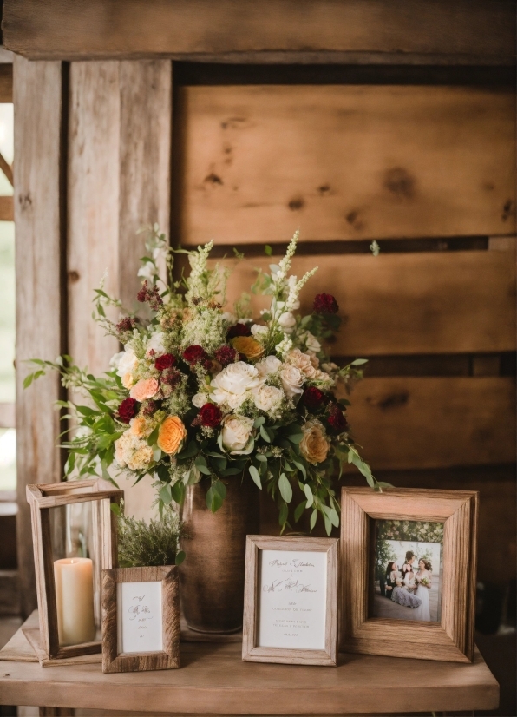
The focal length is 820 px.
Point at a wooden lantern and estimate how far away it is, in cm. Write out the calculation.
Pixel: (45, 556)
Edge pixels: (52, 661), (80, 482)
Apparent size = √((80 - 52)² + (661 - 482)²) = 181 px
Real size ≈ 27.1 cm
Distance from the camera = focal length · real size / apparent size = 820 · 27.1 / 181 = 122.8 cm
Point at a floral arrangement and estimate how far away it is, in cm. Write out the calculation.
Pixel: (218, 391)
Edge pixels: (35, 362), (384, 484)
Apparent size = √((384 - 35)² + (484 - 362)²) = 370 px
Real size ≈ 55.8 cm
Distance from the camera = focal length · real size / apparent size = 820 · 55.8 / 370 = 123.7 cm
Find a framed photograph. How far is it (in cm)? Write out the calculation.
Pixel: (409, 573)
Edge pixels: (403, 490), (414, 656)
Apparent size = √((414 - 403)² + (656 - 490)²) = 166 px
Real size ≈ 25.5 cm
Distance from the camera = focal length · real size / apparent size = 820 · 25.5 / 166 = 126.0 cm
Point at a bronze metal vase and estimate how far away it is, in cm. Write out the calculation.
Pixel: (216, 555)
Edge pixels: (206, 632), (226, 479)
Apparent size = √((226 - 206)² + (632 - 479)²) = 154 px
Real size ≈ 24.2 cm
Distance from the camera = focal length · real size / apparent size = 820 · 24.2 / 154 = 128.9 cm
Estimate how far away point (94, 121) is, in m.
1.490
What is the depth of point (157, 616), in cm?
121.1
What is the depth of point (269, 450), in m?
1.220
